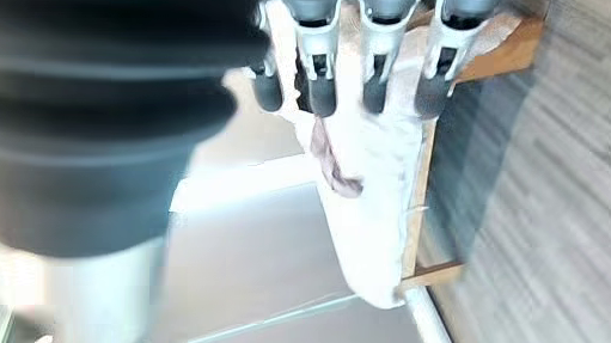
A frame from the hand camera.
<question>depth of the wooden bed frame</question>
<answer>About 92.1 centimeters</answer>
